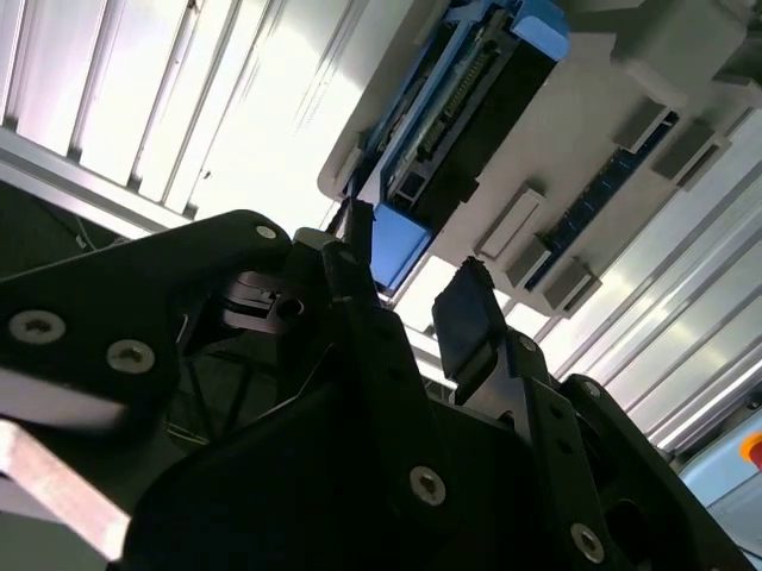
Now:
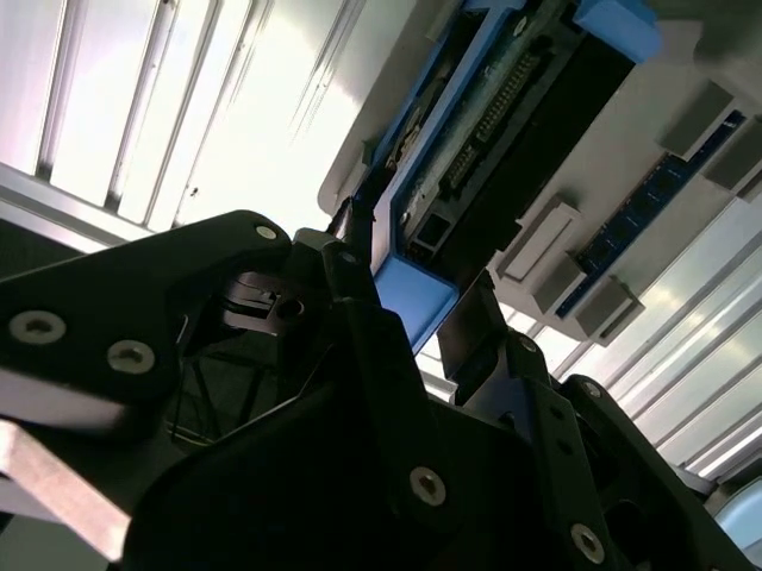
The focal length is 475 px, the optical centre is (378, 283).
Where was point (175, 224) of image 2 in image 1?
[188, 205]
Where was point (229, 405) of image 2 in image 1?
[219, 401]
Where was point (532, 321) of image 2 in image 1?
[507, 298]
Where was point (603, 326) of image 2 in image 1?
[566, 300]
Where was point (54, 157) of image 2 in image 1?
[83, 139]
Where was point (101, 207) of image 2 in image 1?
[124, 186]
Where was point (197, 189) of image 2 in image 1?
[209, 173]
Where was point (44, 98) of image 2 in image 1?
[79, 87]
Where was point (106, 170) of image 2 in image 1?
[129, 155]
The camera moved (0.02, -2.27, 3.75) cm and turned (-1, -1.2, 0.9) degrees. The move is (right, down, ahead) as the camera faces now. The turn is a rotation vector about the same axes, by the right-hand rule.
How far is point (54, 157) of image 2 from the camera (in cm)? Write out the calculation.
In image 1: (83, 139)
Lens distortion: small
Corrected for the turn = (83, 139) rotated by (1, 1.2, -0.9) degrees = (93, 136)
Parallax in x = 93 - 54 = 39 px
Pixels from centre = 93 - 378 = -285 px
Depth = (focal length * move right - pixels from centre * move ahead) / parallax = (475 * 0.02 - (-285) * 3.75) / 39 = (9.5 - (-1068.75)) / 39 = 1078.25 / 39 = 27.6 cm
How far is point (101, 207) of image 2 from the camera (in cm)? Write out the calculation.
In image 1: (124, 186)
Lens distortion: small
Corrected for the turn = (124, 186) rotated by (1, 1.2, -0.9) degrees = (134, 182)
Parallax in x = 134 - 101 = 33 px
Pixels from centre = 134 - 378 = -244 px
Depth = (focal length * move right - pixels from centre * move ahead) / parallax = (475 * 0.02 - (-244) * 3.75) / 33 = (9.5 - (-915)) / 33 = 924.5 / 33 = 28.0 cm
